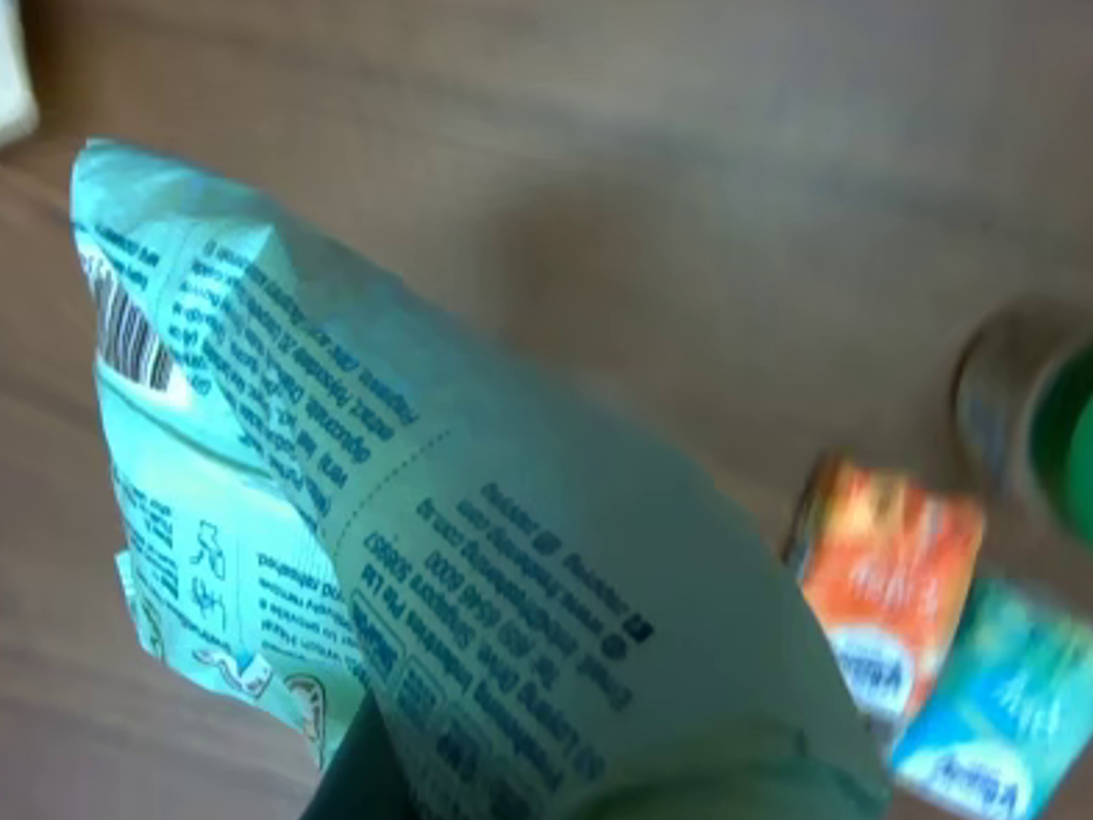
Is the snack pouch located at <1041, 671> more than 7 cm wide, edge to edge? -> nope
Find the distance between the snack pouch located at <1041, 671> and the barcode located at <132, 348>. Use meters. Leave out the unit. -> 0.299
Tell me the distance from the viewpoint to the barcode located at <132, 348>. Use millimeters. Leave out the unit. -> 112
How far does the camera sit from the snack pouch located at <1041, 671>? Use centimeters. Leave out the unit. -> 29.2
